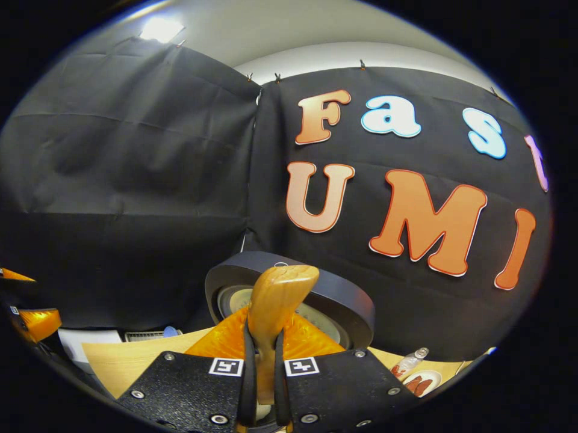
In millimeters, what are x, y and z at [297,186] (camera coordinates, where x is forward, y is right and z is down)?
(801, 38, -143)

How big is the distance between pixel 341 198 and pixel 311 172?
17.7 cm

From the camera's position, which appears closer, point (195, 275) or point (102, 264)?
point (102, 264)

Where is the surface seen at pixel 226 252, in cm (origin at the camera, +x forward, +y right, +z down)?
(99.2, -33.2, 22.0)

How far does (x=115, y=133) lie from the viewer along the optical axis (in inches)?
17.47

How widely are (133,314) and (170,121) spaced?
111.3cm

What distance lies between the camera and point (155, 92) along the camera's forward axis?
0.514 m

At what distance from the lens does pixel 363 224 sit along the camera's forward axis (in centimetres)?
62.9

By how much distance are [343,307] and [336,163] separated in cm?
66.7

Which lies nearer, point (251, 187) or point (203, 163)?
point (203, 163)

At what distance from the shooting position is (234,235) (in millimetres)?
970

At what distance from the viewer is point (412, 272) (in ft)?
1.657

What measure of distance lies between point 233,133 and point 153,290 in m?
1.056

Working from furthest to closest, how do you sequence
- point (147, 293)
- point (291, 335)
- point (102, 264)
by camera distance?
point (147, 293) → point (102, 264) → point (291, 335)

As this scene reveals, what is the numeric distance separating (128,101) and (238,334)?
921mm

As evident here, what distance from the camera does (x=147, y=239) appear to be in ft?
2.211

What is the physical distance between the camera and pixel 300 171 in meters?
0.794

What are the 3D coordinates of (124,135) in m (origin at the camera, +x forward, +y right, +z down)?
(0.485, -0.618, -0.375)

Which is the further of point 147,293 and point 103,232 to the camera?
point 147,293

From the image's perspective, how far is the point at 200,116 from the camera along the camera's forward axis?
29.84 inches

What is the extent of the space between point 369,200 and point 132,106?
100.3 centimetres

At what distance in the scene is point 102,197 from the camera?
0.474 m

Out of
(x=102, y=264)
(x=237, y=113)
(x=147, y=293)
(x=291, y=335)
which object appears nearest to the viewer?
(x=291, y=335)
